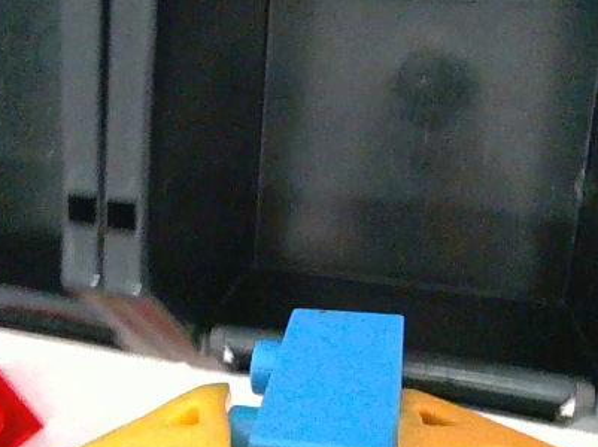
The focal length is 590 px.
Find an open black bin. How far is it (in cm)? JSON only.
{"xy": [431, 99], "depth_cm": 17.5}
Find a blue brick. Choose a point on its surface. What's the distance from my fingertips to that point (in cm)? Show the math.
Where the fingertips would meet: pixel (314, 425), depth ~ 9.3 cm
Blue brick: pixel (327, 419), depth ~ 7.1 cm
Forward = object depth - fingertip depth = 7.1 - 9.3 = -2.2 cm
Right of the fingertips ~ 0.1 cm
Down from the fingertips ~ -0.9 cm
Straight-line distance = sqrt(forward**2 + right**2 + down**2) = sqrt((-2.2)**2 + 0.1**2 + (-0.9)**2) = 2.4 cm
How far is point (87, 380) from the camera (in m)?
0.22
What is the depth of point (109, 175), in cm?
11.7
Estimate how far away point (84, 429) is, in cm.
22.6
